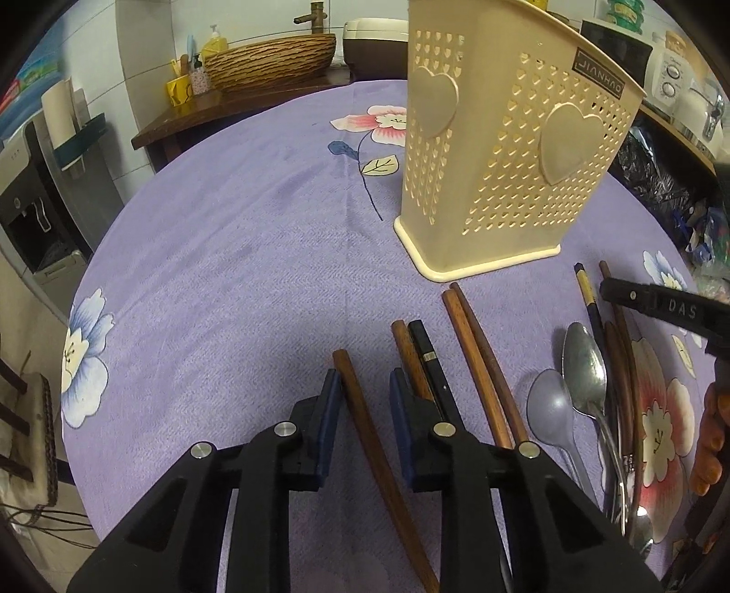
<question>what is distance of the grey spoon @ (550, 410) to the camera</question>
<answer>10.9 cm.</answer>
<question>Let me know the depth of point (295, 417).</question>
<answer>8.6 cm.</answer>
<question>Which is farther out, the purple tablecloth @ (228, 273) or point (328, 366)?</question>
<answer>The purple tablecloth @ (228, 273).</answer>
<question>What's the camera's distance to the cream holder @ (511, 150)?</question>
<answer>9.6 cm.</answer>
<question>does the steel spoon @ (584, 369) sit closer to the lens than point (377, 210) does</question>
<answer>Yes.</answer>
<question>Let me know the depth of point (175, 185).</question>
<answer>22.9 cm.</answer>
